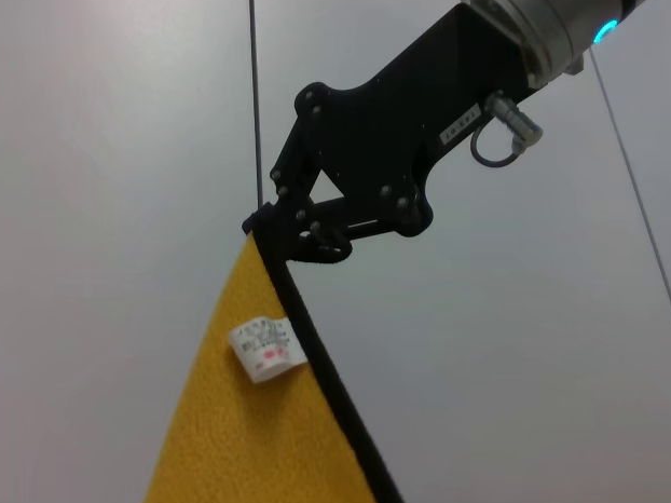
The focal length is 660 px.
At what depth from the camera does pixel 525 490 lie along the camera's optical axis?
1.590 feet

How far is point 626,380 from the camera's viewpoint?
1.745 ft

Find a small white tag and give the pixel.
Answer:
(265, 350)

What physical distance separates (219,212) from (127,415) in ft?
0.51

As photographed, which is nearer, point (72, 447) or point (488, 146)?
point (72, 447)

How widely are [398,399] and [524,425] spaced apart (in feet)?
0.33

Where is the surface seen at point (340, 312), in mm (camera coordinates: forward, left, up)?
(498, -4, -46)

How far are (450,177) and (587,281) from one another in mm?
143

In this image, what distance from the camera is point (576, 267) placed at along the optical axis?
1.828 feet

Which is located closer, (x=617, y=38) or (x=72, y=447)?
(x=72, y=447)

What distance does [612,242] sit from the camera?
0.58 metres

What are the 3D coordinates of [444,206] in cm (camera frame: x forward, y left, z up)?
(55.6, -9.2, 3.8)

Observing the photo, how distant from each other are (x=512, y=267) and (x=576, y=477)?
0.17m

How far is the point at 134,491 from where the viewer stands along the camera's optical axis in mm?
402

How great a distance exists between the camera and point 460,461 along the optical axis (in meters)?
0.48

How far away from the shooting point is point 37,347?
42.1 centimetres

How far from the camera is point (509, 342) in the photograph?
20.39 inches
